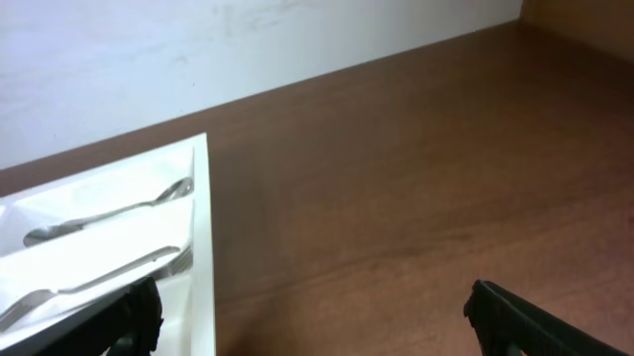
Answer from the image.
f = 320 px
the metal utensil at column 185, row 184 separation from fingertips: 35.6 centimetres
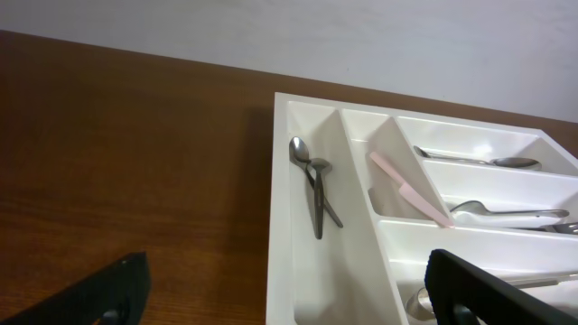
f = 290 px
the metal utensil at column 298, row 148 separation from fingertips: 29.7 centimetres
